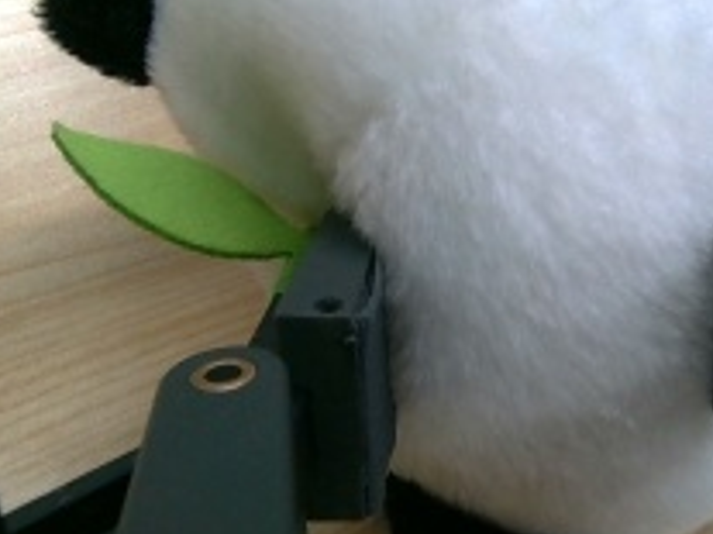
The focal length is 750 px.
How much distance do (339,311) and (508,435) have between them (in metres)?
0.028

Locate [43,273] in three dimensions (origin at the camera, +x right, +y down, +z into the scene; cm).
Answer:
(-5.9, 0.1, 15.4)

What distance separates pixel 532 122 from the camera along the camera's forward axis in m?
0.077

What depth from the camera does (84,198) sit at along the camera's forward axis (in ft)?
0.548

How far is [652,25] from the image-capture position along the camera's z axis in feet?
0.247

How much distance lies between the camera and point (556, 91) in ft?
0.249

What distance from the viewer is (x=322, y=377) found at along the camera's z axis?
3.00 inches

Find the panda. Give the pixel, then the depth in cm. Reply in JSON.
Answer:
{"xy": [549, 87], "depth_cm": 7.6}

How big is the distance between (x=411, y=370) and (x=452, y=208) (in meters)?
0.020

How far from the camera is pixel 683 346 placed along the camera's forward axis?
81 millimetres

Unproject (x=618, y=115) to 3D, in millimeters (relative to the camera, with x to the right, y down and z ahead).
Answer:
(28, -16, 76)

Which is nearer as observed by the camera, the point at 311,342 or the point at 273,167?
the point at 311,342

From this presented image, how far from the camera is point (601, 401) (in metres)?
0.084

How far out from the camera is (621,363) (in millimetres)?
82

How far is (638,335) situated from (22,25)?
0.175m

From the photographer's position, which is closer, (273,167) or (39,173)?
(273,167)

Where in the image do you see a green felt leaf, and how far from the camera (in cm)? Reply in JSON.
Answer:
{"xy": [173, 194], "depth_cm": 10.6}

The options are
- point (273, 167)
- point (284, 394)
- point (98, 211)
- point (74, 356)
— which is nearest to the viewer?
point (284, 394)
